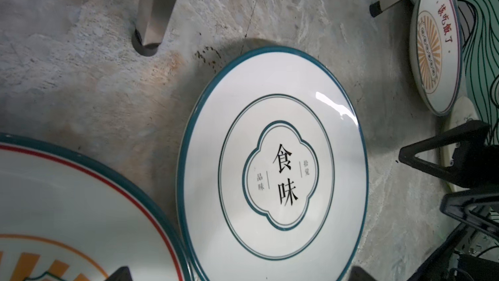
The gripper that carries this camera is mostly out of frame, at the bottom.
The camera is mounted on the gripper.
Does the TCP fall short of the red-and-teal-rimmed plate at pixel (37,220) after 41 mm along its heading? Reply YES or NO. NO
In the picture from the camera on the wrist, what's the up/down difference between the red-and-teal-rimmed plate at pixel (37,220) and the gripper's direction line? up by 11 mm
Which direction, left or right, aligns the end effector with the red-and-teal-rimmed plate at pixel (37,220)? left
